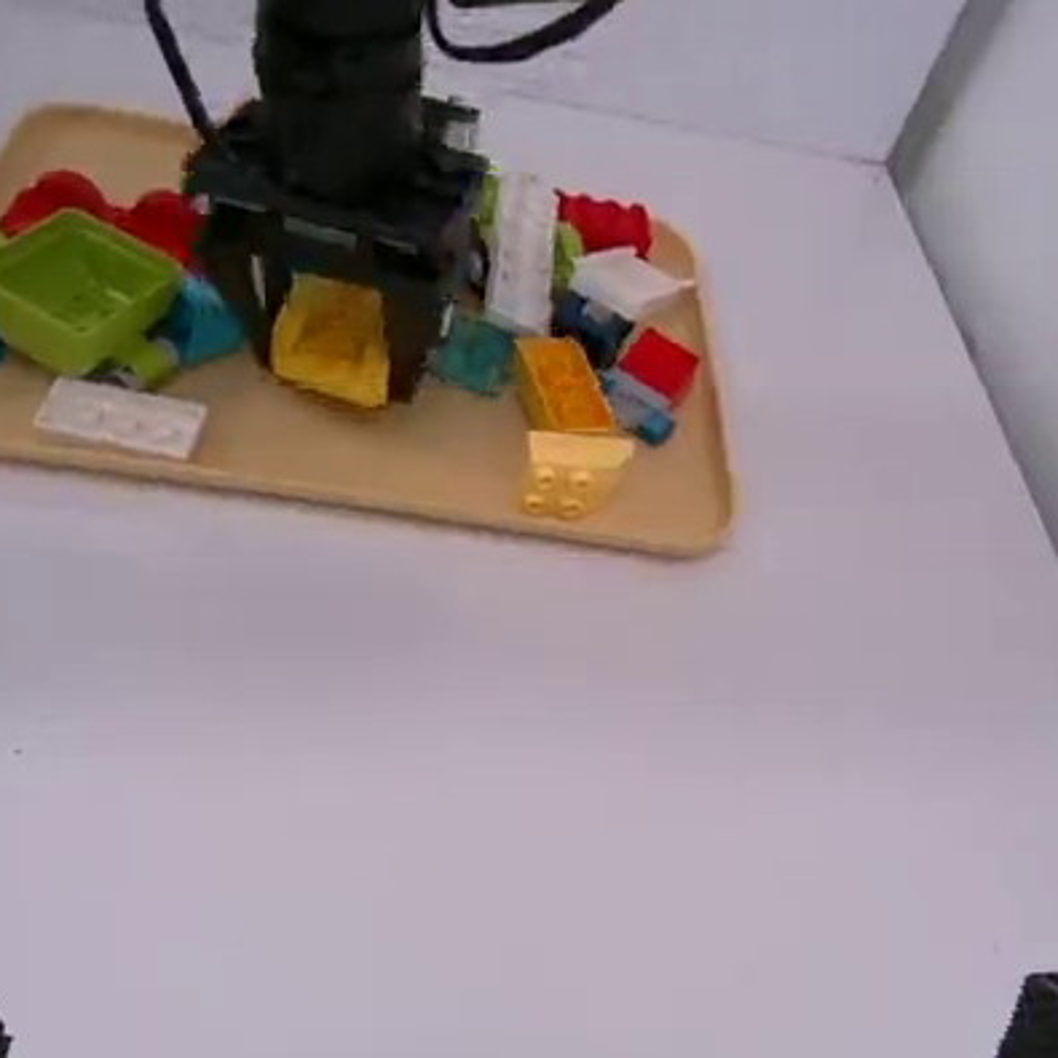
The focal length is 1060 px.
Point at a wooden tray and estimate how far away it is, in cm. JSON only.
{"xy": [437, 456], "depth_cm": 48.5}
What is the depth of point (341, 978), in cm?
34.1
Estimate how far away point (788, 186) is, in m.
0.72
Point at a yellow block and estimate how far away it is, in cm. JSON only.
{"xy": [330, 333], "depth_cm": 46.3}
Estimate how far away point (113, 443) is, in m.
0.44
